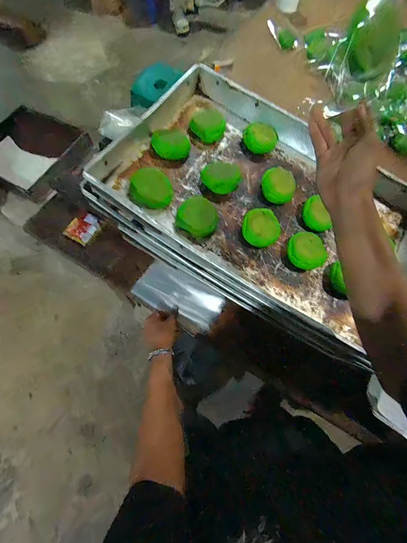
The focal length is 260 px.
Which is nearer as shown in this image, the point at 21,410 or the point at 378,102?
the point at 378,102

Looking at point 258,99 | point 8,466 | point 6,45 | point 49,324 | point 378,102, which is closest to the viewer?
point 258,99

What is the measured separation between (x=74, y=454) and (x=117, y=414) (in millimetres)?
217

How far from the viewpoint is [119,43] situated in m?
1.850

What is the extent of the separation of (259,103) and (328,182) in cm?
37.0

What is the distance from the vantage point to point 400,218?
1.896 ft

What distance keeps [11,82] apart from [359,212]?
8.697 feet

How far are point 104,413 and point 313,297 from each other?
3.648 feet

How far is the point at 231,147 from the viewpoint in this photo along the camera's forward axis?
593 mm

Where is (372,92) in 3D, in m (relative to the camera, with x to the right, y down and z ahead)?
(0.613, -0.651, 0.928)

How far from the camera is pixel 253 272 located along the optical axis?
19.58 inches

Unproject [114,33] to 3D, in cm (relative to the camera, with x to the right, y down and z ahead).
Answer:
(-63.9, -170.7, 183.4)

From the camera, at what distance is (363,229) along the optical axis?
0.315m

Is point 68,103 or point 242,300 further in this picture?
point 68,103

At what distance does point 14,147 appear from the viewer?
1577mm

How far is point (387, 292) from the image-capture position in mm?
311

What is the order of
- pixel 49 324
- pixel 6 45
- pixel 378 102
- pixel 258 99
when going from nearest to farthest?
pixel 258 99 → pixel 378 102 → pixel 49 324 → pixel 6 45

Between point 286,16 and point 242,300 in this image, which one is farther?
point 286,16

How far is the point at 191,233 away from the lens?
0.492 meters

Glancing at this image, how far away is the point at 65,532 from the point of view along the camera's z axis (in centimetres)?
97.4

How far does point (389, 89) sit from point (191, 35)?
6.156 feet

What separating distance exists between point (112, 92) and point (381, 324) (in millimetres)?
2226

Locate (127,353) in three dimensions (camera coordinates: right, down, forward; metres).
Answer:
(-0.391, 0.422, 1.312)
